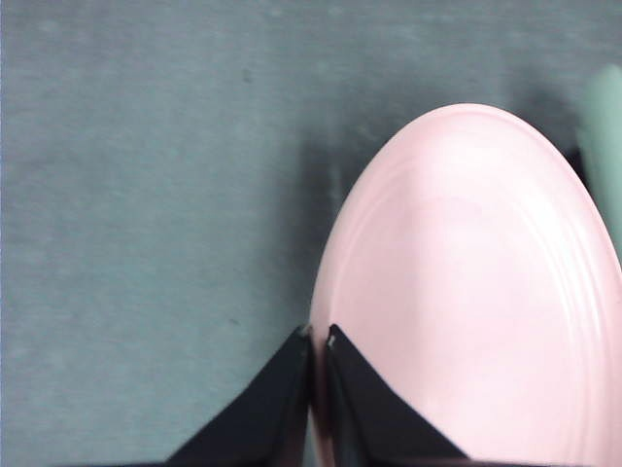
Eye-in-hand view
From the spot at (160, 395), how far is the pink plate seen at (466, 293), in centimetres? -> 28.0 cm
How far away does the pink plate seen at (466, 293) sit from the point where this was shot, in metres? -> 0.187 m
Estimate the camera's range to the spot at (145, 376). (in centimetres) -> 36.6 cm
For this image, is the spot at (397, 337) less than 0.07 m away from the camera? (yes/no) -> no
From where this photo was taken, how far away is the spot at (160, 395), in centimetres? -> 36.2 cm
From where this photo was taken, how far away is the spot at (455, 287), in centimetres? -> 18.4 cm
